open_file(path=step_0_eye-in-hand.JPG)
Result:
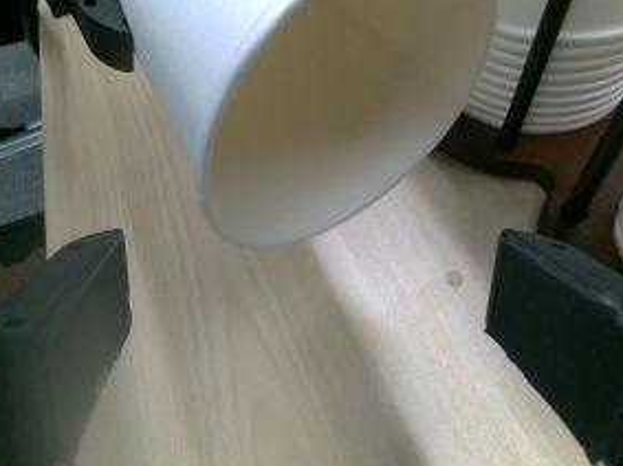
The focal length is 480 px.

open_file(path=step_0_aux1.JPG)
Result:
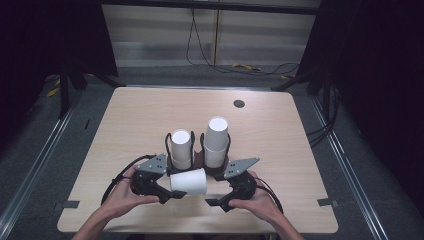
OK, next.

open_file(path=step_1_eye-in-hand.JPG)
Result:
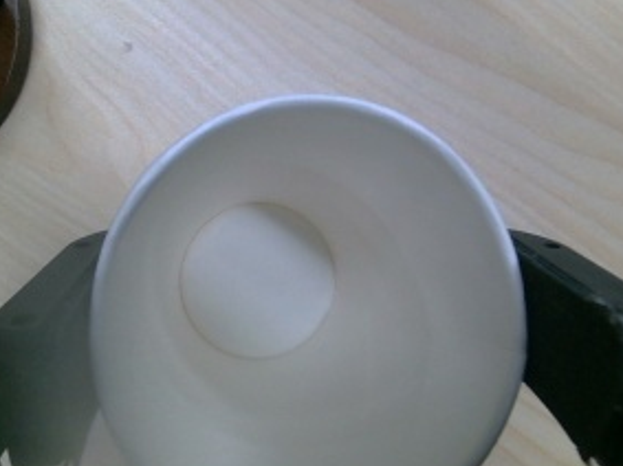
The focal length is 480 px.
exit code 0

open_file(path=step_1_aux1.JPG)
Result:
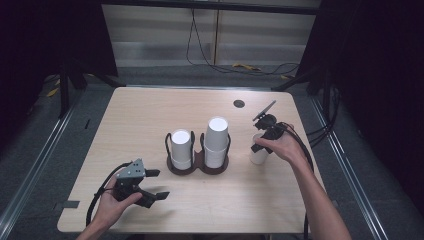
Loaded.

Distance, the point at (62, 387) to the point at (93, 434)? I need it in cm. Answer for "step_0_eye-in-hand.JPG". 11.6 cm.
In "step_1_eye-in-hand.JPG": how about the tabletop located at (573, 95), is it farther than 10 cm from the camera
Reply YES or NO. YES.
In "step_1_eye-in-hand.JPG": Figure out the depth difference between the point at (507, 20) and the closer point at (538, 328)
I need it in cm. 9.7 cm.
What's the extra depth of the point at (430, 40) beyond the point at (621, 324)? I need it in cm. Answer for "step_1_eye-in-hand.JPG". 10.9 cm.
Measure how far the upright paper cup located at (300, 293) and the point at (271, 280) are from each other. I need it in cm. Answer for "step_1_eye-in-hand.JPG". 1.1 cm.
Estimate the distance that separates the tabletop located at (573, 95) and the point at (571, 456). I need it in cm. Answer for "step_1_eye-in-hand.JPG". 13.5 cm.
